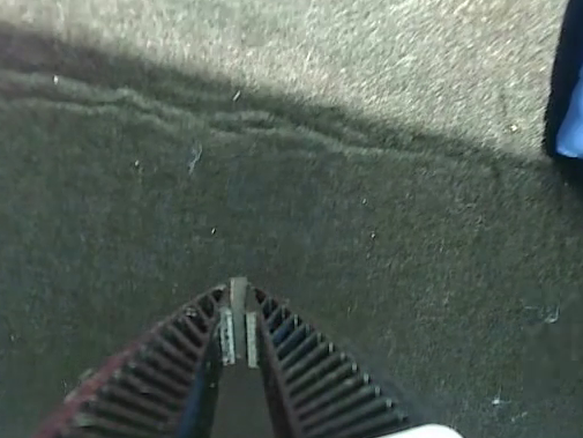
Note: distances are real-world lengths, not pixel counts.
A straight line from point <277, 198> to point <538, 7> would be 101 mm long.
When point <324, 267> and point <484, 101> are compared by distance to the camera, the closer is point <484, 101>.
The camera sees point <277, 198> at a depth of 188 mm.
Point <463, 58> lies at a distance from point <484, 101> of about 17 mm.
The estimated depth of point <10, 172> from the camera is 179 mm.
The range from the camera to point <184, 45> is 160 mm.
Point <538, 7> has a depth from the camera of 158 mm.
